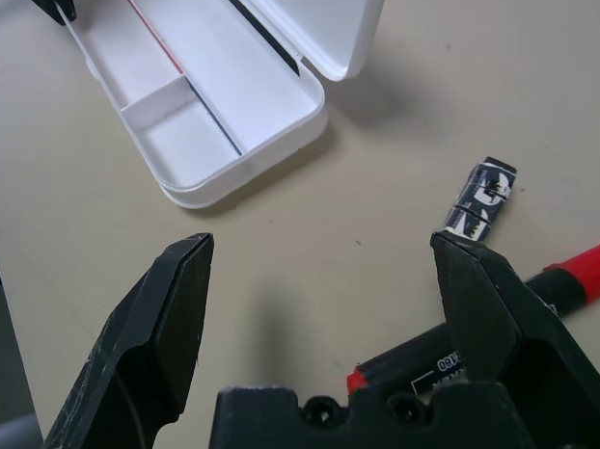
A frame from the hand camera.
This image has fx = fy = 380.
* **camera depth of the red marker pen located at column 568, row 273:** 14.7 cm
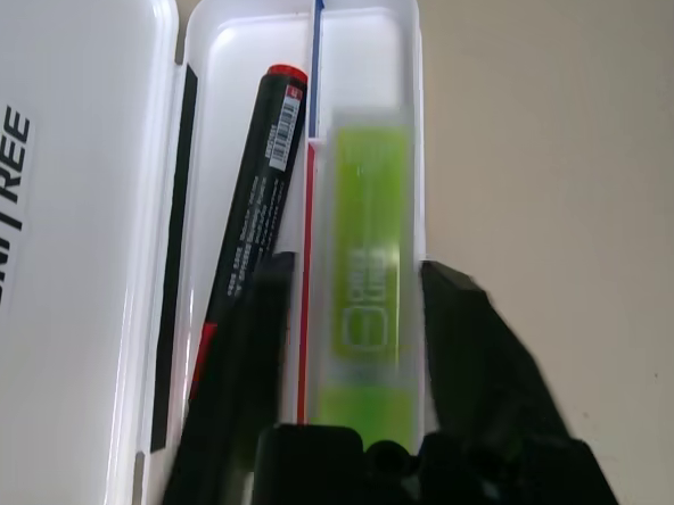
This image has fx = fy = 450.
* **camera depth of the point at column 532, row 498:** 5.6 cm
